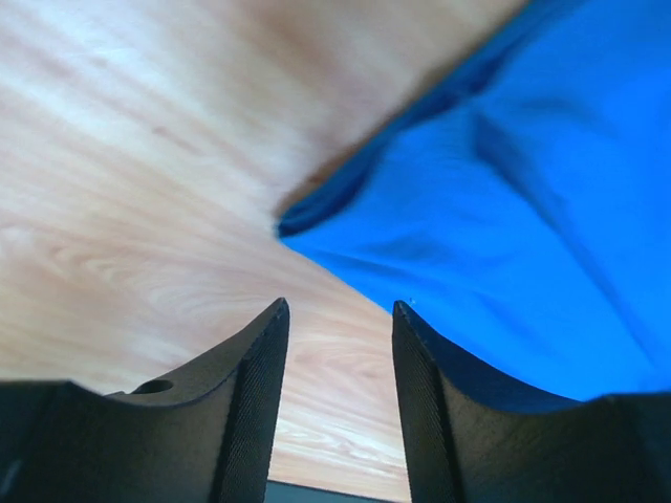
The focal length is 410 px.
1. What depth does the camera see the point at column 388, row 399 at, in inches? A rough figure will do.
13 in
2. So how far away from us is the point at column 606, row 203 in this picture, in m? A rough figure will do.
0.22 m
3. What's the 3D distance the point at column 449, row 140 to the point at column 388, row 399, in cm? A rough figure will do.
22 cm
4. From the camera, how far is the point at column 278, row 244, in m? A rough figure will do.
0.21 m
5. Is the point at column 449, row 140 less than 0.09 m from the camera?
no
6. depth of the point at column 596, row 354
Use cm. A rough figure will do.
32 cm
